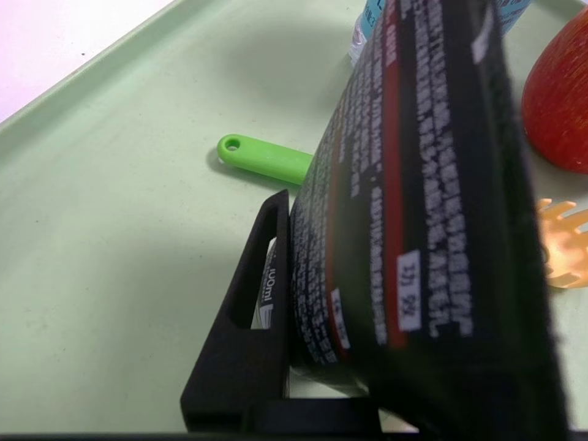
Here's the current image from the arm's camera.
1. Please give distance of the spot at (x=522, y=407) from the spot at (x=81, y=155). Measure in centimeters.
17.3 centimeters.
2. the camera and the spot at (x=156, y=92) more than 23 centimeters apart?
No.
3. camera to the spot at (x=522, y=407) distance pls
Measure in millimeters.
40 millimeters.
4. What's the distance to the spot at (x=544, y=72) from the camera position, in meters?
0.178 meters.
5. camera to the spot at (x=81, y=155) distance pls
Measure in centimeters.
16.4 centimeters.
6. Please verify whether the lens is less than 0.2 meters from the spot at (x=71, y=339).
Yes.
